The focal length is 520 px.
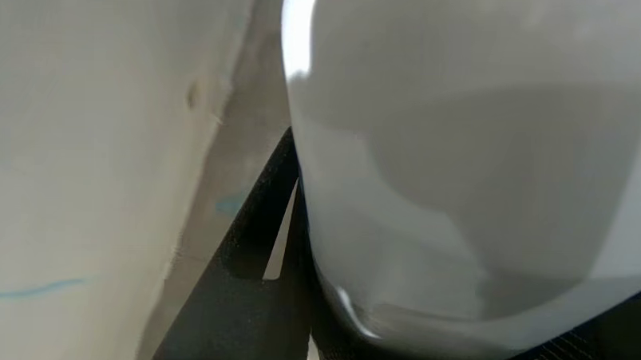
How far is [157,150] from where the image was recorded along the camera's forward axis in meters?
0.294

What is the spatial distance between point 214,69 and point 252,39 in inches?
1.49

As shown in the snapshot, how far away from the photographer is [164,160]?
0.303 meters

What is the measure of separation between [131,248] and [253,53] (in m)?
0.143

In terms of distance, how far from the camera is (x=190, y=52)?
0.974ft

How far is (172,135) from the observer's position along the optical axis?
0.302m

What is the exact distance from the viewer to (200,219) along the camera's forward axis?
1.113 feet

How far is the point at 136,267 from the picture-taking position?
30.9 centimetres

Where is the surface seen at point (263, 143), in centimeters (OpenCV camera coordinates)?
(-3.7, -2.5, 34.2)

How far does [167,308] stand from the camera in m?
0.342

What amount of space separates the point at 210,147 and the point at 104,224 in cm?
8.8

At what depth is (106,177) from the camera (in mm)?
269

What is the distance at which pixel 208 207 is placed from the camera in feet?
1.112

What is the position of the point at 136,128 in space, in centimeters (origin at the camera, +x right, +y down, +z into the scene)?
(-9.5, -2.7, 27.6)

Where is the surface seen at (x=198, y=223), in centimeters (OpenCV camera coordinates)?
(-7.7, 2.8, 33.9)
